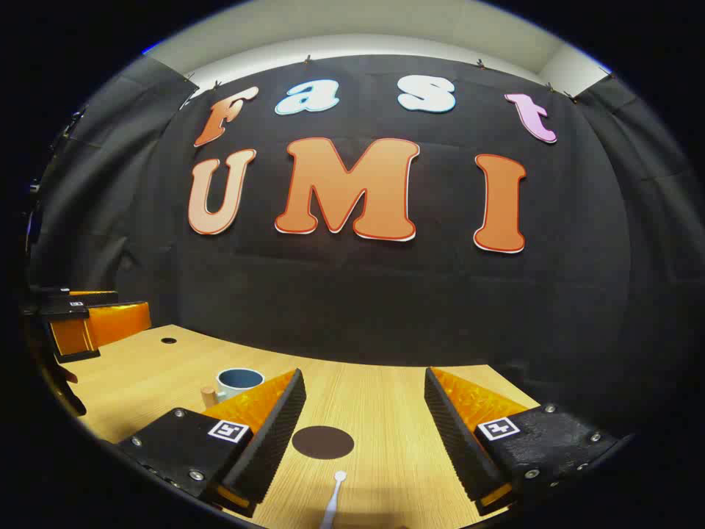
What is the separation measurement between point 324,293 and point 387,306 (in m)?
0.156

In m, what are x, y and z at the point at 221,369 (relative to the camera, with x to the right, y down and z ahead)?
(-0.324, 0.278, 0.497)

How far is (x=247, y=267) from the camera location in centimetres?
66.1

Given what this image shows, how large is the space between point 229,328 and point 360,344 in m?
0.420

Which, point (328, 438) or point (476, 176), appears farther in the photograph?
point (476, 176)

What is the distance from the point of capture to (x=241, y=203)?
2.129 feet

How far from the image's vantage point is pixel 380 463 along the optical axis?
0.736 ft

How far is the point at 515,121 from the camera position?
464mm

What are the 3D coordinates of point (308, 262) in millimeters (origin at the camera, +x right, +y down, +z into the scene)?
(-110, -6, 612)

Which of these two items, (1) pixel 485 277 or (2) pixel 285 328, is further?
(2) pixel 285 328

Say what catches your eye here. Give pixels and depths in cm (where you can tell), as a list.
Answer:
- white toothbrush (332,503)
- dark round coaster (322,443): 27.2 cm

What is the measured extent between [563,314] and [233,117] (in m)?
1.271

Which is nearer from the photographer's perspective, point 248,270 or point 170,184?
point 248,270

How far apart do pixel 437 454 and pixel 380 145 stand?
706 millimetres

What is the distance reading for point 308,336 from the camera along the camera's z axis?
0.641m

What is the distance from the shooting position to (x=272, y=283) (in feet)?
2.113

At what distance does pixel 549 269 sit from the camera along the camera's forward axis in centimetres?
47.7

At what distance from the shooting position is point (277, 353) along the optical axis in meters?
0.655
